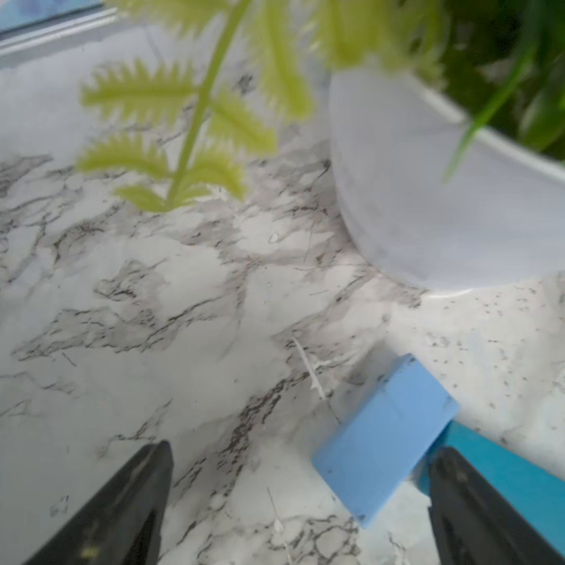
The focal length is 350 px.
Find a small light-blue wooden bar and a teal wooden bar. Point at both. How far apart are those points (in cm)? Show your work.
Small light-blue wooden bar: pixel (386, 445), depth ~ 14.2 cm
Teal wooden bar: pixel (549, 500), depth ~ 13.9 cm
Difference in the image plane ~ 6.6 cm
Depth difference = 14.2 - 13.9 = 0.3 cm
Distance = sqrt(difference in the image plane**2 + depth difference**2) = sqrt(6.6**2 + 0.3**2) = 6.6 cm
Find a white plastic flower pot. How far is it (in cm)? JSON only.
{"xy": [467, 213], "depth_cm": 8.8}
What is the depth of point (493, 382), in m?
0.168
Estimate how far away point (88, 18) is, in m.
0.237
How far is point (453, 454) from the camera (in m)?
0.087
